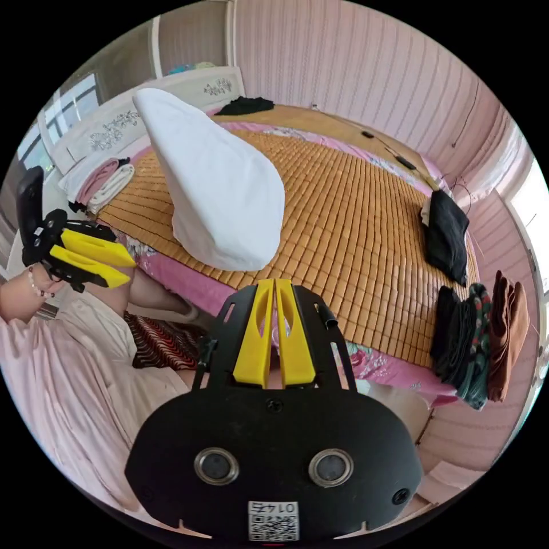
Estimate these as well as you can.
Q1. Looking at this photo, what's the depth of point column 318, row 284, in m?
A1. 0.325

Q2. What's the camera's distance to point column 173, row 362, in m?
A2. 0.298

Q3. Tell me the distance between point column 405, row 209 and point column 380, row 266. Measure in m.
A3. 0.352

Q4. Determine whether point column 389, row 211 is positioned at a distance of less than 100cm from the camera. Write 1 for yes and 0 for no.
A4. 1

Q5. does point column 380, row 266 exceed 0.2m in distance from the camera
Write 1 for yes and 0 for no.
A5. 1

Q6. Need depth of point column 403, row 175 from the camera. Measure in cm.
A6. 58.1

